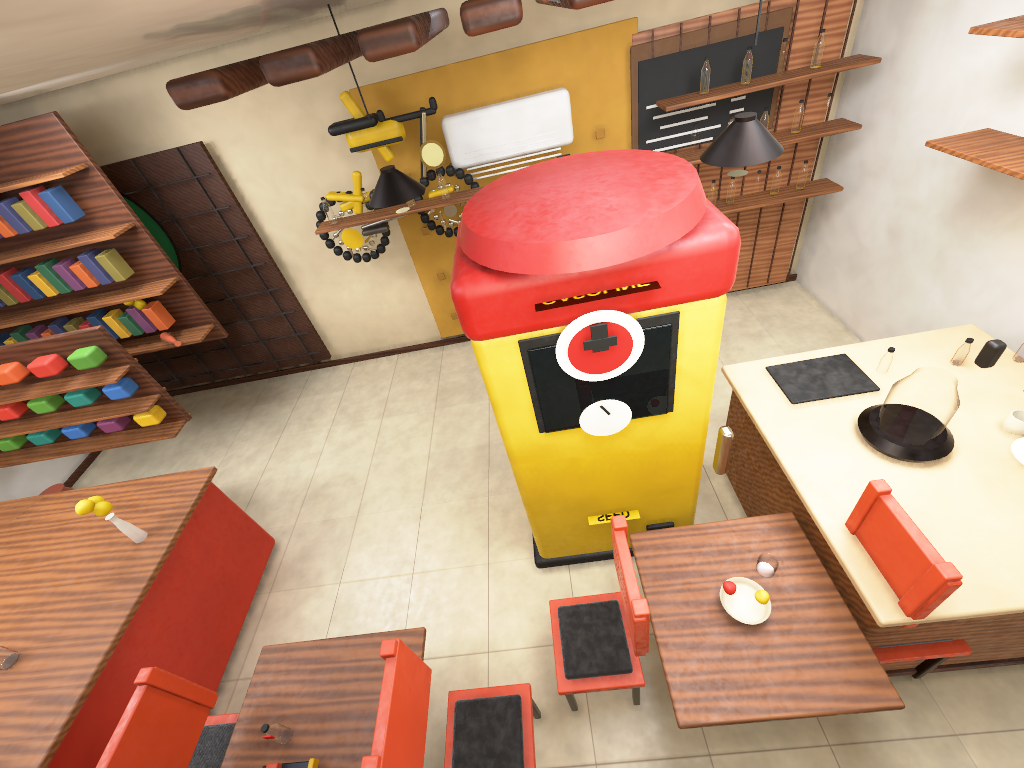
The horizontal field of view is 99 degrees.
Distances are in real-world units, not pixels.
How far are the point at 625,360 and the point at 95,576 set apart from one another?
3.427 m

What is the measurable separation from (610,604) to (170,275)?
14.404 feet

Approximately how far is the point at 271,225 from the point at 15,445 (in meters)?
2.827

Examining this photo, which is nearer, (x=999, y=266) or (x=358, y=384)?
(x=999, y=266)

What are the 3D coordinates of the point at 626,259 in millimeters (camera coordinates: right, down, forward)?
(392, -426, 1503)

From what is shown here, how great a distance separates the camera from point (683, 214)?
155.0 centimetres

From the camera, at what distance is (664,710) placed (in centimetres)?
248.8

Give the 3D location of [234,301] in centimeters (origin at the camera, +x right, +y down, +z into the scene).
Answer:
(-310.7, -92.4, 491.9)

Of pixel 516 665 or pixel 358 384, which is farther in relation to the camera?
pixel 358 384

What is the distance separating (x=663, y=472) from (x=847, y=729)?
1.572 meters

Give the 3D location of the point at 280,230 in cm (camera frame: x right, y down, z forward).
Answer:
(-242.5, -160.8, 460.2)

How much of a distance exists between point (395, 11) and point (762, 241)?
4.057 metres

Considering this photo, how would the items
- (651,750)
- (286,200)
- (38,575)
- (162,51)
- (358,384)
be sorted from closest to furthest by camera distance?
(651,750), (162,51), (38,575), (286,200), (358,384)

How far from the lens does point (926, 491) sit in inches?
83.09

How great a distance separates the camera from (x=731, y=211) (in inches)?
158.28

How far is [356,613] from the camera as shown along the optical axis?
128.09 inches

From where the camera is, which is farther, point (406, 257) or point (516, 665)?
point (406, 257)

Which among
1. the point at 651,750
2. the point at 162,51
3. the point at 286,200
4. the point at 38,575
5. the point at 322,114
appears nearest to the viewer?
the point at 651,750

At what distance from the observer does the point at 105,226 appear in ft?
11.654

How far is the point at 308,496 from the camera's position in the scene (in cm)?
418.6

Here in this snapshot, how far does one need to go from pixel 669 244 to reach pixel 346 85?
3605 mm

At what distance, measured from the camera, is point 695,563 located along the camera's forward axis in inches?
91.60

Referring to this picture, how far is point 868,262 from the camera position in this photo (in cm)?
398.9
